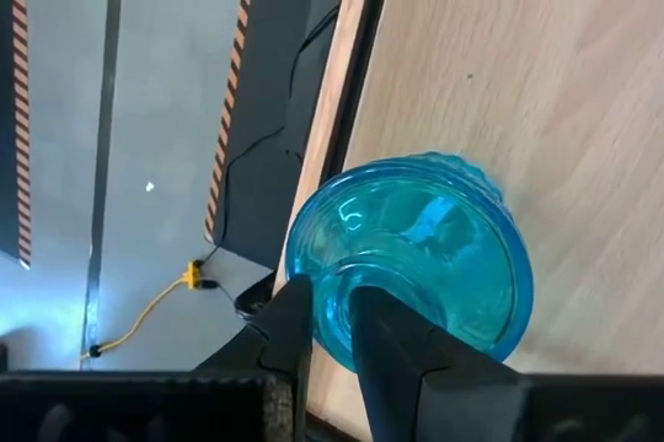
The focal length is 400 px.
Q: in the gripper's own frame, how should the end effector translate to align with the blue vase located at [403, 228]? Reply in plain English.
Depth aside, aligning with the blue vase located at [403, 228] needs a move of 18 millimeters right and 18 millimeters up.
